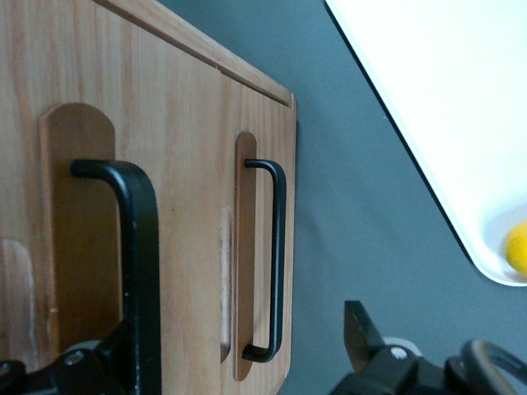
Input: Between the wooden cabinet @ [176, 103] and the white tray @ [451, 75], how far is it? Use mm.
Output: 265 mm
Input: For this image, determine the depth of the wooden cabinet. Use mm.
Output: 187 mm
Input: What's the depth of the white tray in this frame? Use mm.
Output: 302 mm
